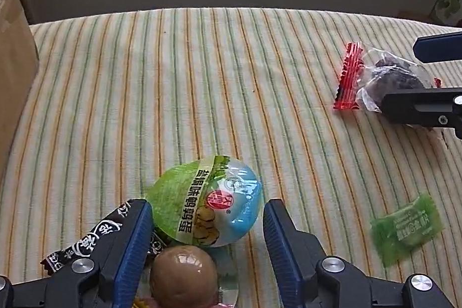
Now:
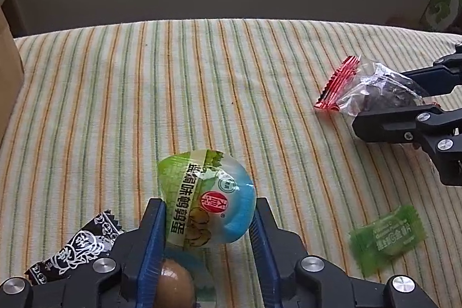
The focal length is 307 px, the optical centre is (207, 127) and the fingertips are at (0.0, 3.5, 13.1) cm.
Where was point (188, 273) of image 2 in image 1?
[211, 260]
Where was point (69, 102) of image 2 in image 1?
[87, 87]
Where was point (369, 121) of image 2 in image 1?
[401, 102]
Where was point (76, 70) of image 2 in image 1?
[93, 55]
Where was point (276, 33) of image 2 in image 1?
[295, 23]
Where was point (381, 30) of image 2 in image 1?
[396, 22]
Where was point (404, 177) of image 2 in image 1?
[422, 168]
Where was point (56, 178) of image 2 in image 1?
[74, 165]
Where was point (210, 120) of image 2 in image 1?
[232, 107]
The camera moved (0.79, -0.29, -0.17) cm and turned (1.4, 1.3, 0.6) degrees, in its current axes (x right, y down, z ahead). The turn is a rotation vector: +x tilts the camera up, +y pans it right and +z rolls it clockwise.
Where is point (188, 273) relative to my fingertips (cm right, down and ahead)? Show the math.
Same point in image 1: (211, 260)
Lens distortion: too large to triangulate
Estimated depth ≈ 11.1 cm
Right of the camera ≈ -0.8 cm
Down from the camera ≈ 5.8 cm
From the fingertips = (right, down, depth) - fingertips = (-0.8, 5.8, 11.1) - (0.0, 3.5, 13.1) = (-0.8, 2.3, -2.0) cm
If I closed now, would that point be between the fingertips? maybe
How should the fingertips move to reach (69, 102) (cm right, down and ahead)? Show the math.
Same point in image 1: (87, 87)
Lens distortion: too large to triangulate
Estimated depth ≈ 16.7 cm
Right of the camera ≈ -8.1 cm
Down from the camera ≈ -1.4 cm
From the fingertips = (right, down, depth) - fingertips = (-8.1, -1.4, 16.7) - (0.0, 3.5, 13.1) = (-8.1, -4.9, 3.6) cm
If I closed now, would that point be between the fingertips? no
